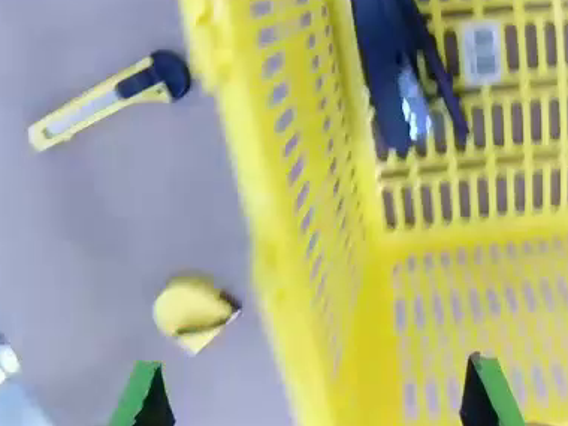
Comparing how far pixel column 529, row 103 and pixel column 293, row 304 are from the camera, the farther is pixel column 529, row 103.
Pixel column 24, row 398 lies at roughly 71.1 cm from the camera.
The real-world distance between pixel column 293, row 304 and pixel column 317, row 299 is approximately 3.1 cm.
